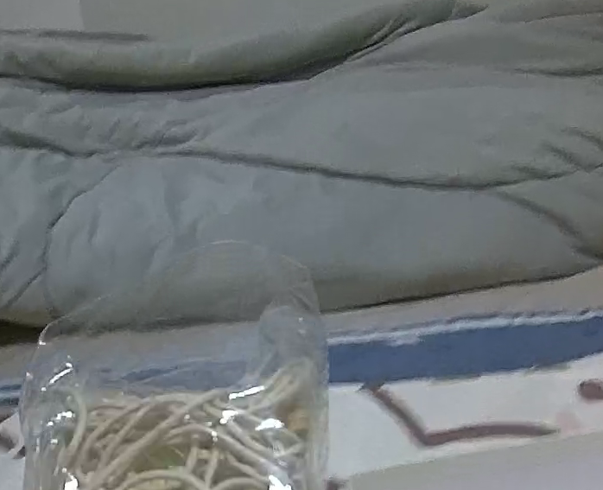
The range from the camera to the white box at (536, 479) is 35.4 cm.
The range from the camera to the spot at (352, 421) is 42.2 cm.
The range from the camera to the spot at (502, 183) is 65.3 cm.
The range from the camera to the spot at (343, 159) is 65.3 cm.
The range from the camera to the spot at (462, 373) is 48.2 cm.
